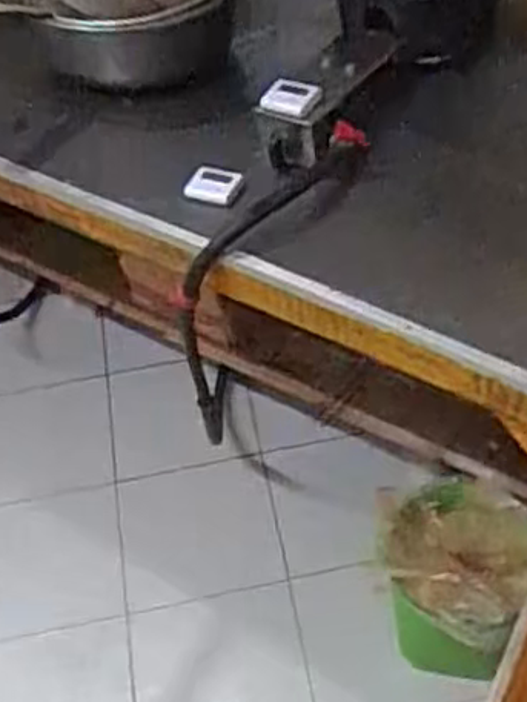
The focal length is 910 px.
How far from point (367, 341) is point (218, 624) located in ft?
2.675

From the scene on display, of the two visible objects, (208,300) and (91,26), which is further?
(208,300)

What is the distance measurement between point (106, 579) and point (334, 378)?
0.588 meters

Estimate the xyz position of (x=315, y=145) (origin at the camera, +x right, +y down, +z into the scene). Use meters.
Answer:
(0.066, -0.250, 1.135)

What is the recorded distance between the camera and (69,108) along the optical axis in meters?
1.240

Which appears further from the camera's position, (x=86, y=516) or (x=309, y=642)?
(x=86, y=516)

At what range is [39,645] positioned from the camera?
5.353 ft

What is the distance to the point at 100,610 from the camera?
166.5 centimetres

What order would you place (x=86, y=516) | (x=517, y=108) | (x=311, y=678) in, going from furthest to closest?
1. (x=86, y=516)
2. (x=311, y=678)
3. (x=517, y=108)

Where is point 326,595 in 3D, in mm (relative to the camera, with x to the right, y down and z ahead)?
(114, 441, 1603)

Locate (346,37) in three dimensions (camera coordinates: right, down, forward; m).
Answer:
(0.104, -0.384, 1.152)

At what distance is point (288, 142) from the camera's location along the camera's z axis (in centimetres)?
113.0

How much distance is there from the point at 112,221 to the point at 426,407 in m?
0.627

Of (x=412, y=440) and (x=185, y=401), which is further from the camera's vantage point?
(x=185, y=401)

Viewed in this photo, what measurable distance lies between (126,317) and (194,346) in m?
0.167

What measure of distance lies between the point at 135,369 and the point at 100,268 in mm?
236

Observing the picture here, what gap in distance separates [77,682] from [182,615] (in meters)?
0.212

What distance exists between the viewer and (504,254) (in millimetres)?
1265

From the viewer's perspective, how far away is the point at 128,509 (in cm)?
181.9

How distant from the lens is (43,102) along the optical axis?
125.3 centimetres

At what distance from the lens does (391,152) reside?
1138mm

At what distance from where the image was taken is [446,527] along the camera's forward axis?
1416 millimetres

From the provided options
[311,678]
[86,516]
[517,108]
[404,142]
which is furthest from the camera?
[86,516]
